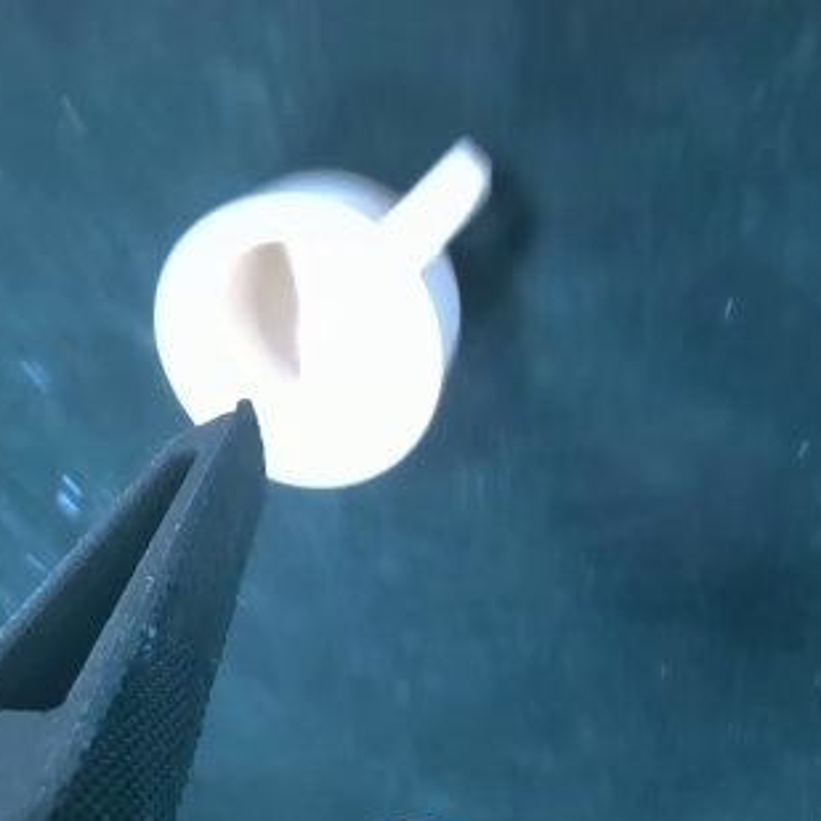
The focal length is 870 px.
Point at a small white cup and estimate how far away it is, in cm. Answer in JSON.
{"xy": [309, 325], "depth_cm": 19.7}
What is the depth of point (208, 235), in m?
0.167
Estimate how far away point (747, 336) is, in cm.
19.5
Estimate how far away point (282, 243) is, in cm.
18.7
